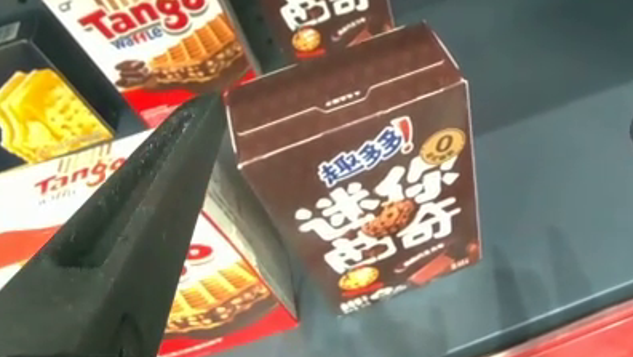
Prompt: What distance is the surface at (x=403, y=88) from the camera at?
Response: 198 millimeters.

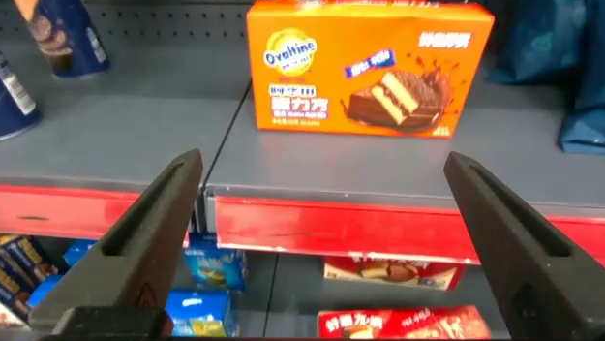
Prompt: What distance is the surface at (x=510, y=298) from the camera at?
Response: 84 millimeters.

